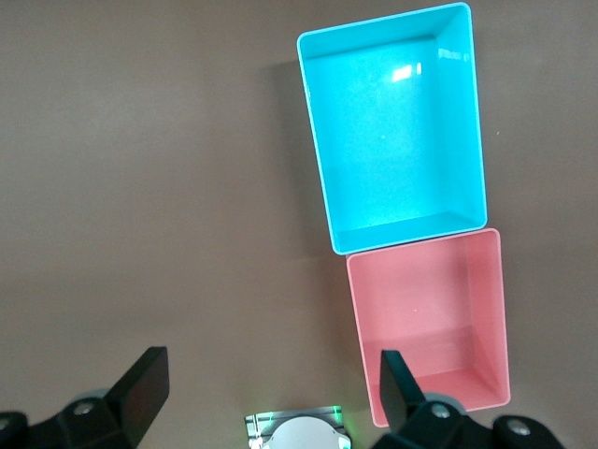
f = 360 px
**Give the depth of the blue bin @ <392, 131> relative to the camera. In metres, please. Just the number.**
0.620

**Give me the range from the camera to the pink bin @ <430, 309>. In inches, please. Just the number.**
27.1

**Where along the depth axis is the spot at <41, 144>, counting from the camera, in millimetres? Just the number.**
610

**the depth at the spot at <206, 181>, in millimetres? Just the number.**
629

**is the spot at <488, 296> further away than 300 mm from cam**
yes

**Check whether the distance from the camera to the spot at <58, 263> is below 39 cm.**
no

